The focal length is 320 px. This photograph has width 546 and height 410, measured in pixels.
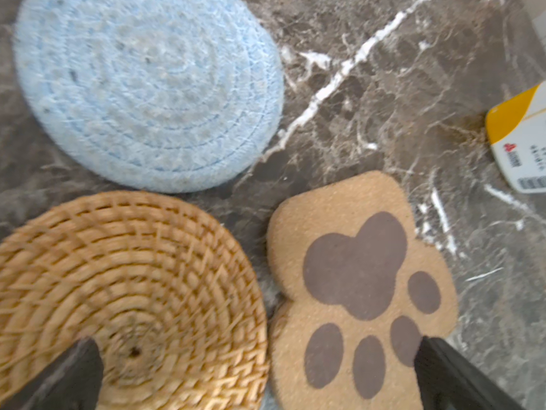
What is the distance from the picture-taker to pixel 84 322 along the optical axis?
0.354ft

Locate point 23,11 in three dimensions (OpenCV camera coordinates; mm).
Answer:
(-91, -66, 107)

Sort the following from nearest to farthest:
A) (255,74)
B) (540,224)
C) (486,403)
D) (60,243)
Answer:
(486,403), (60,243), (255,74), (540,224)

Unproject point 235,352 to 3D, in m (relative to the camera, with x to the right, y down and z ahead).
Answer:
(-0.015, 0.052, 0.128)

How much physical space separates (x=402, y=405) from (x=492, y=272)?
11.0cm

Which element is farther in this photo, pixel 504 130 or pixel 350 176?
pixel 504 130

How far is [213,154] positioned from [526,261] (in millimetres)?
236

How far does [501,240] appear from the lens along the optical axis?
0.749 ft

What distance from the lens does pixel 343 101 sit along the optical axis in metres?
0.180

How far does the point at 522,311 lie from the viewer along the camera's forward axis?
0.228 meters

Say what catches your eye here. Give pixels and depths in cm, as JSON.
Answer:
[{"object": "grainy paw-shaped coaster", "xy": [360, 285], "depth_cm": 16.1}, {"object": "round rattan coaster", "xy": [103, 295], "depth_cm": 11.0}, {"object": "grey-blue woven coaster", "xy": [147, 67], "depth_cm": 12.5}]

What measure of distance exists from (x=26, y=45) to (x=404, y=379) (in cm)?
21.0

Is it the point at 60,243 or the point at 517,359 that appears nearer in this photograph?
the point at 60,243

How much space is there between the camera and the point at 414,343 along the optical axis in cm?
17.3

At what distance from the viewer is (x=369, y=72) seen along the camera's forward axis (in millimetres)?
193

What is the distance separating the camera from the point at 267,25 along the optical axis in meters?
0.163

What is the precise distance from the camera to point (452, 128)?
0.727 ft

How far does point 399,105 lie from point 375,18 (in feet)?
0.184
